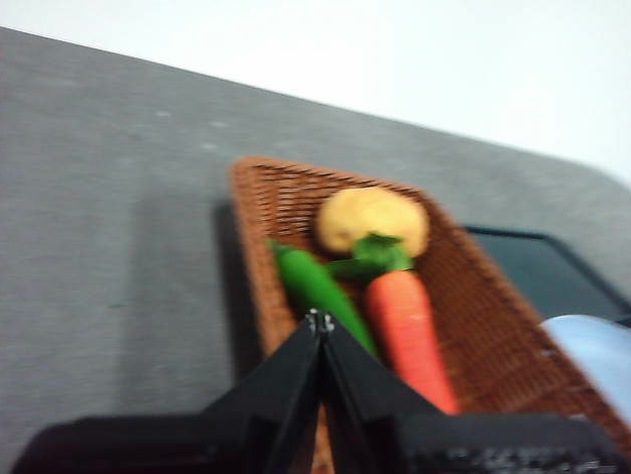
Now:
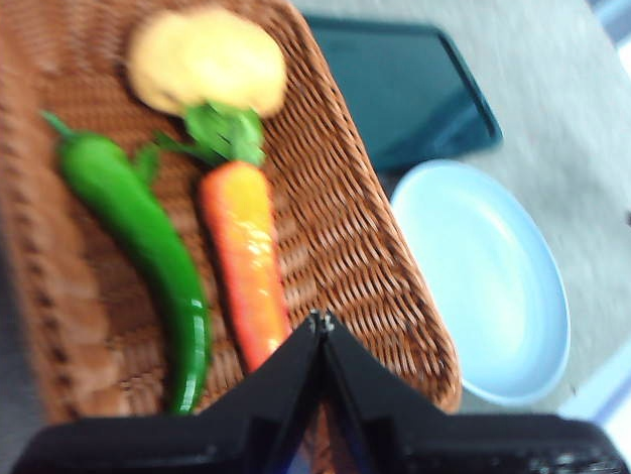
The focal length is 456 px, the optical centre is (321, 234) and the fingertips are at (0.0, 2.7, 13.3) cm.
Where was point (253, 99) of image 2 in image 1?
[404, 235]
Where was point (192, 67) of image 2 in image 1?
[360, 213]
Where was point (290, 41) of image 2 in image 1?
[429, 213]
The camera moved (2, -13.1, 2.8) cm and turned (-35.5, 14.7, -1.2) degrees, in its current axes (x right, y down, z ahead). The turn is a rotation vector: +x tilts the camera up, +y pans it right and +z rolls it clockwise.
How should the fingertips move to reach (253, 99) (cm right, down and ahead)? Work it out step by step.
In image 1: (404, 235)
Lens distortion: small
With the camera's turn undone = (404, 235) rotated by (35.5, -14.7, 1.2) degrees = (290, -88)
Disparity in y = -88 - 99 = -187 px
Pixels from centre = -88 - 234 = -322 px
Depth = (focal length × move down - pixels from centre × move ahead) / disparity = (456 × (-13.1) - (-322) × 2.8) / (-187) = (-5973.6 - (-901.6)) / (-187) = -5072 / (-187) = 27.1 cm
Right of the camera = (x - centre x) × depth / focal length = (253 - 321) × 27.1 / 456 = -4.0 cm
Down from the camera = (y - centre y) × depth / focal length = (99 - 234) × 27.1 / 456 = -8.0 cm
From the fingertips = (right, down, depth) - fingertips = (-4.0, -8.0, 27.1) - (0.0, 2.7, 13.3) = (-4.0, -10.7, 13.8) cm
Between the fingers? no
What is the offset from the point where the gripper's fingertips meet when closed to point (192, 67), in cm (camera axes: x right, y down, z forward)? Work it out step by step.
In image 1: (360, 213)
Lens distortion: small
With the camera's turn undone = (360, 213) rotated by (35.5, -14.7, 1.2) degrees = (236, -129)
Disparity in y = -129 - 67 = -196 px
Pixels from centre = -129 - 234 = -363 px
Depth = (focal length × move down - pixels from centre × move ahead) / disparity = (456 × (-13.1) - (-363) × 2.8) / (-196) = (-5973.6 - (-1016.4)) / (-196) = -4957.2 / (-196) = 25.3 cm
Right of the camera = (x - centre x) × depth / focal length = (192 - 321) × 25.3 / 456 = -7.2 cm
Down from the camera = (y - centre y) × depth / focal length = (67 - 234) × 25.3 / 456 = -9.3 cm
From the fingertips = (right, down, depth) - fingertips = (-7.2, -9.3, 25.3) - (0.0, 2.7, 13.3) = (-7.2, -12.0, 12.0) cm
Between the fingers? no
